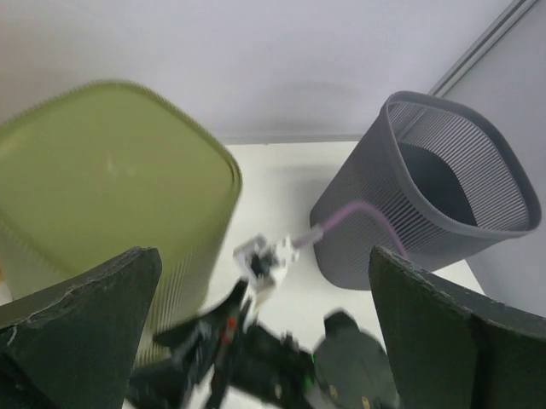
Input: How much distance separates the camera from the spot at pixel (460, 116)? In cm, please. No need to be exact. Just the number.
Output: 66
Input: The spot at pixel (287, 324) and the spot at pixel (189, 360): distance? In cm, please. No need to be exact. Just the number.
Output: 36
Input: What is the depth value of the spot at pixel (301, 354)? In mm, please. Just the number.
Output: 310
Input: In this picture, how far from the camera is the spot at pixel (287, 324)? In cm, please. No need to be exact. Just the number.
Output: 63
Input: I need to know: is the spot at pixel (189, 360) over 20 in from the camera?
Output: no
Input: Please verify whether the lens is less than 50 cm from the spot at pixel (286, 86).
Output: no
